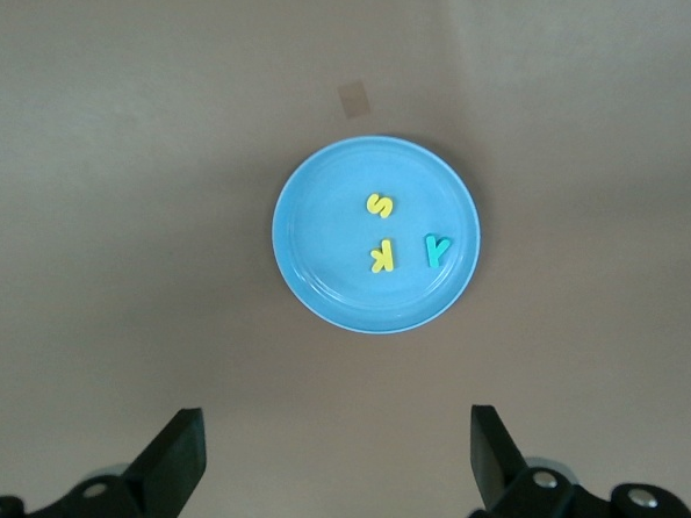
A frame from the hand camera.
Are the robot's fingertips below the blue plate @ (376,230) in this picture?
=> Yes.
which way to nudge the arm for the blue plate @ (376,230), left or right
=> Right.
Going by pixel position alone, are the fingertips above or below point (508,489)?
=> Above.
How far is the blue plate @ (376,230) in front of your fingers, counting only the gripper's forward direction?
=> 28.9 cm.
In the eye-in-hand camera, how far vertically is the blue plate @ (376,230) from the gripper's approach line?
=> Up: 5.1 cm.
